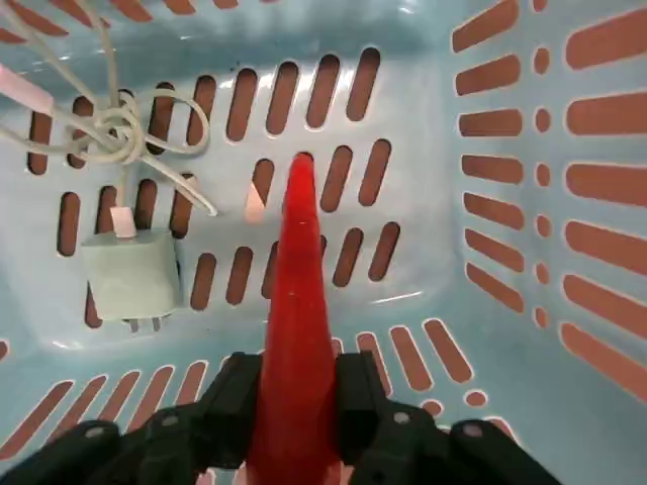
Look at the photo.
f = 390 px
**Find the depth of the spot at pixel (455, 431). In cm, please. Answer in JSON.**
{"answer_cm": 9.4}

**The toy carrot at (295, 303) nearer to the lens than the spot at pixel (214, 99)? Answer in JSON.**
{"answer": true}

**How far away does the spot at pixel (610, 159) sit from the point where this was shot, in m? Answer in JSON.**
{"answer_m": 0.111}

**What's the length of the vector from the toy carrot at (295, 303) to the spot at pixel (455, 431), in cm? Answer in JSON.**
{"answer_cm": 6.6}

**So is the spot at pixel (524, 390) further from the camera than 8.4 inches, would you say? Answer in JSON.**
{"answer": false}

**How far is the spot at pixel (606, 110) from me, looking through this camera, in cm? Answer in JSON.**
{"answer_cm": 11.0}

